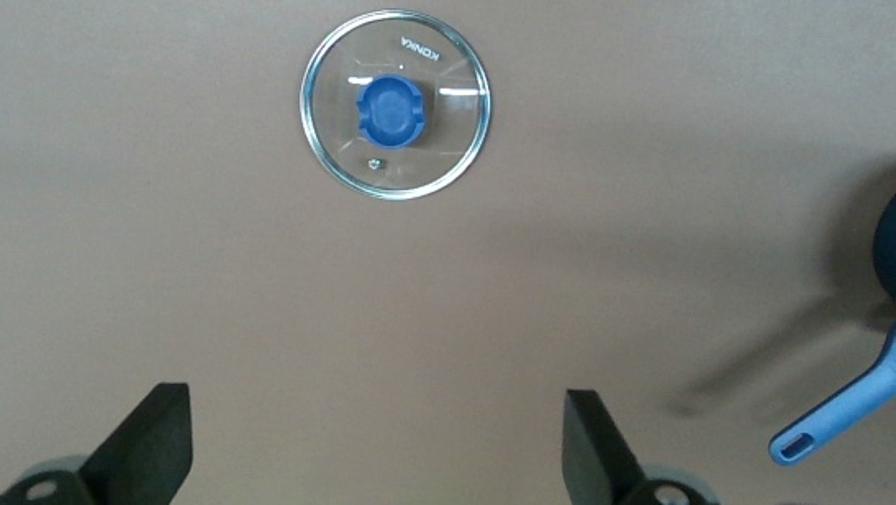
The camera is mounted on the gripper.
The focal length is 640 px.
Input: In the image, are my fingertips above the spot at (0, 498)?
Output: Yes
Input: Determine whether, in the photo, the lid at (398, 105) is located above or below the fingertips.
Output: Above
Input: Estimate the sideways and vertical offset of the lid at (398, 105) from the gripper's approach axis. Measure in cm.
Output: Left 1 cm, up 10 cm
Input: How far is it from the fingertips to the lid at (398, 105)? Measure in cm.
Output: Approximately 38 cm
